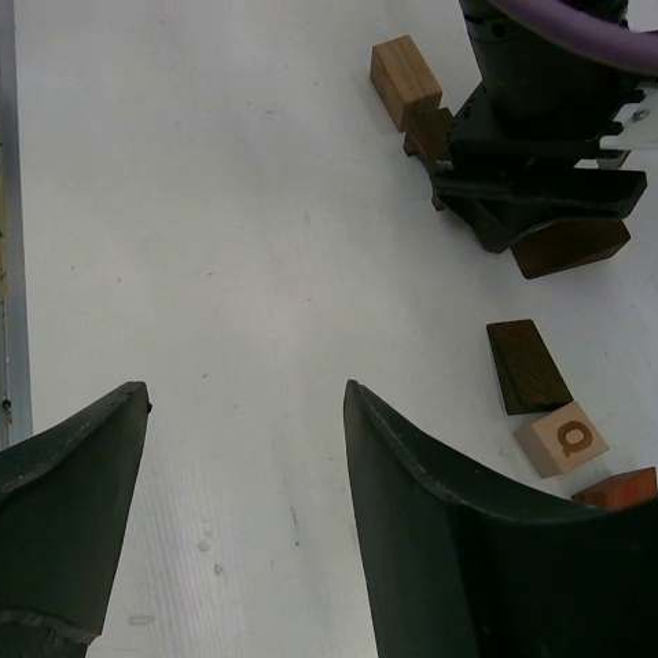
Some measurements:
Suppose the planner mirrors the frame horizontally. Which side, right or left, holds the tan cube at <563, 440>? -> Left
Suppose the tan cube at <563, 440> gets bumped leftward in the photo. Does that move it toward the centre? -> Yes
